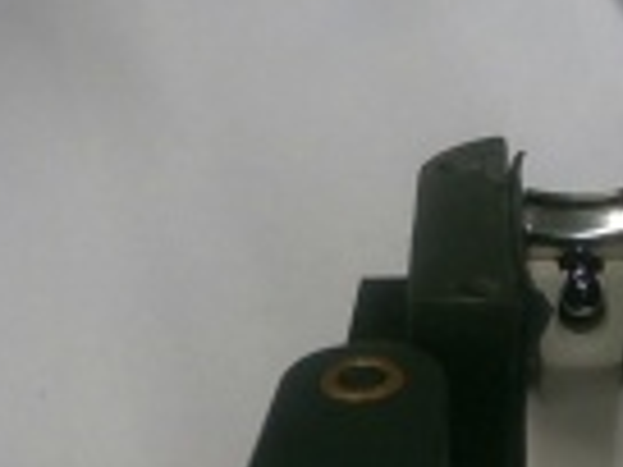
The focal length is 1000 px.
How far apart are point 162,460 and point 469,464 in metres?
0.12

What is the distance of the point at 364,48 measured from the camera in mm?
205

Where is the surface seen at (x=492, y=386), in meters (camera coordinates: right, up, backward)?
(0.015, -0.012, -0.079)

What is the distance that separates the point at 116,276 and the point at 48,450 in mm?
36

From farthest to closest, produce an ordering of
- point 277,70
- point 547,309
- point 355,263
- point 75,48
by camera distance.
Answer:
point 75,48 > point 277,70 > point 355,263 > point 547,309

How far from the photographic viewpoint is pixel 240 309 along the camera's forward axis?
19.8cm

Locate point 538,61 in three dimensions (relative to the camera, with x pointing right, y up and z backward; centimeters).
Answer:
(4.4, 3.3, -18.8)

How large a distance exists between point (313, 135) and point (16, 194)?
0.07m

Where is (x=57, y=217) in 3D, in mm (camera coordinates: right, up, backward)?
(-52, 3, -223)

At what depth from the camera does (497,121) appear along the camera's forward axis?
0.19m

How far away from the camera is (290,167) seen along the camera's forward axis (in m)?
0.20

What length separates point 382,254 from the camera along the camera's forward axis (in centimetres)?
18.9

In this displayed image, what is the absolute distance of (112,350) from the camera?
20.7 centimetres

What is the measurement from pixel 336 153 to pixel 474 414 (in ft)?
0.41

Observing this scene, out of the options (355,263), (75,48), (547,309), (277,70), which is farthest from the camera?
(75,48)

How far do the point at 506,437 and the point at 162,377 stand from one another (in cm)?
12.8

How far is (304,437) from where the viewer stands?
0.07m

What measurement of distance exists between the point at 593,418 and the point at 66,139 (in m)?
0.16

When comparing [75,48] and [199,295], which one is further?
[75,48]

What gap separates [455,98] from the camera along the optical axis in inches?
7.61

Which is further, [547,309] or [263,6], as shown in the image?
[263,6]

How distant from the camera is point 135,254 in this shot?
0.695 feet

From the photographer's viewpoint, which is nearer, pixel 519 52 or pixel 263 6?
pixel 519 52
